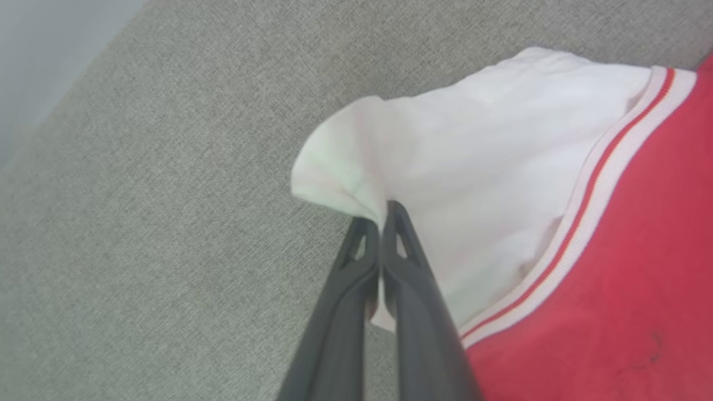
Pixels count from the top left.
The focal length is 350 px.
Query: Which object has the greater depth, the spot at x=127, y=36 or the spot at x=572, y=21?
Result: the spot at x=127, y=36
Query: distance from the spot at x=127, y=36 to the spot at x=698, y=91?
Result: 29 centimetres
Query: Does the spot at x=134, y=53 or the spot at x=586, y=158 sit farther from the camera?
Result: the spot at x=134, y=53
